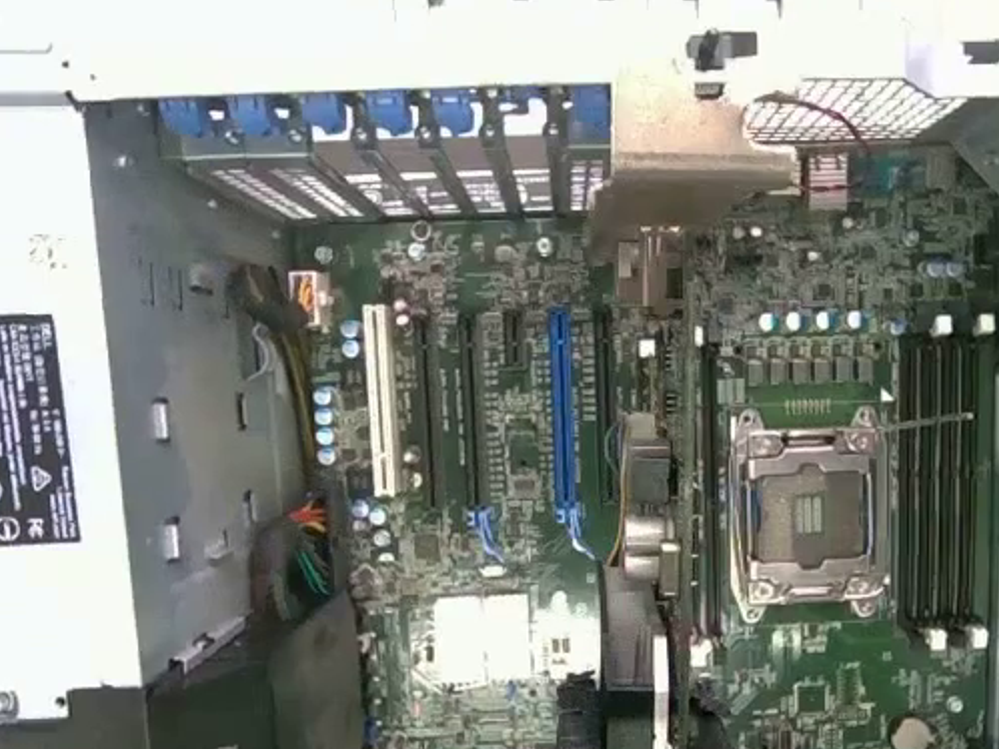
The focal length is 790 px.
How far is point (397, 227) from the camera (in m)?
0.358
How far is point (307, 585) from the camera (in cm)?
33.8
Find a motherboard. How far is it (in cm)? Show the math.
Location: (805, 349)
Edges: (347, 498), (987, 466)
Size in pixels = sqrt((987 - 347)^2 + (498 - 466)^2) = 641 px
Physical size: about 30.4 cm
Depth = focal length * physical size / size in pixels = 790 * 30.4 / 641 = 37.5 cm
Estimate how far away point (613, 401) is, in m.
0.367
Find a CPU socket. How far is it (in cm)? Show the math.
Location: (809, 487)
Edges: (806, 429), (812, 601)
Size in pixels = sqrt((812 - 806)^2 + (601 - 429)^2) = 172 px
Physical size: about 8.3 cm
Depth = focal length * physical size / size in pixels = 790 * 8.3 / 172 = 38.1 cm
